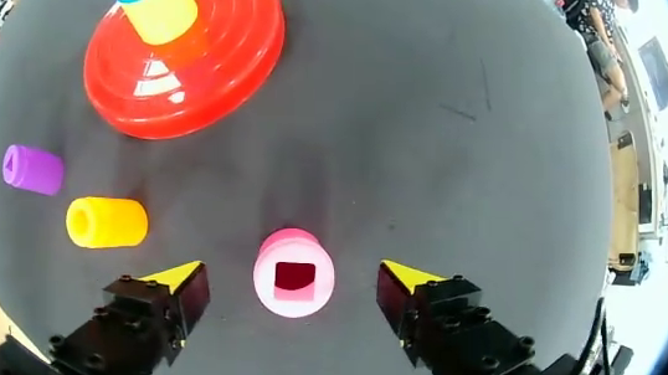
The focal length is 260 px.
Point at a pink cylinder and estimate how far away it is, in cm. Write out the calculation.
Pixel: (293, 271)
Edges: (253, 273), (333, 273)
Apparent span = 333 - 253 = 80 px
Physical span: about 3.3 cm
Depth = focal length * physical span / apparent span = 260 * 3.3 / 80 = 10.7 cm
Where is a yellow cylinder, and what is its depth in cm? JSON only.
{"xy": [97, 221], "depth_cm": 10.5}
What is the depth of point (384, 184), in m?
0.167
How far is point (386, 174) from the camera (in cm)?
16.8
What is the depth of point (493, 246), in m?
0.163
